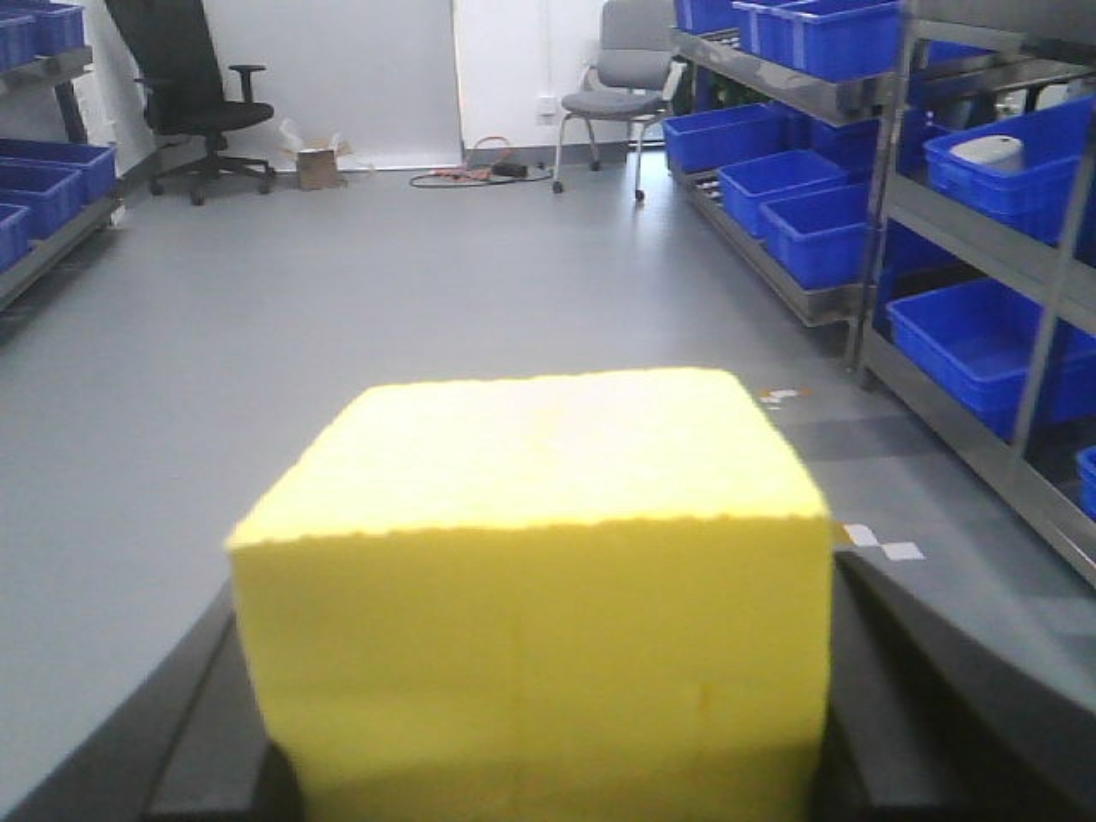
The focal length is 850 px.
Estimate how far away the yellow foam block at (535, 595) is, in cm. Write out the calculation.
True span ≈ 5.4 cm
Opposite edges: (233, 595), (831, 595)
Apparent span = 831 − 233 = 598 px
Depth = focal length × true span ÷ apparent span = 850 × 5.4 ÷ 598 = 7.7 cm
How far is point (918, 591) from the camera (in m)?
1.50
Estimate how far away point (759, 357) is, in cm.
238.6
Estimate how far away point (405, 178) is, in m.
4.52
